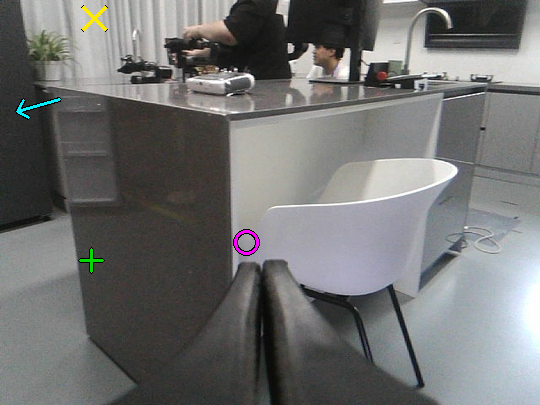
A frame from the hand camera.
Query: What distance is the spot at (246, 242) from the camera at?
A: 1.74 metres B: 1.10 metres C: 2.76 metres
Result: B
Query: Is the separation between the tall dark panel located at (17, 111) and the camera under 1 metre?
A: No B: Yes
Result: A
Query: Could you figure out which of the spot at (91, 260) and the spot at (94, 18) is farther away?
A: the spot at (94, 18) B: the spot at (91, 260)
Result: A
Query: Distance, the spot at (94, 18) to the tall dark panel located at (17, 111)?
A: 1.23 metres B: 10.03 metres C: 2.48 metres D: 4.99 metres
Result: A
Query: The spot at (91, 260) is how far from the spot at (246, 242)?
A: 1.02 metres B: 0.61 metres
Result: B
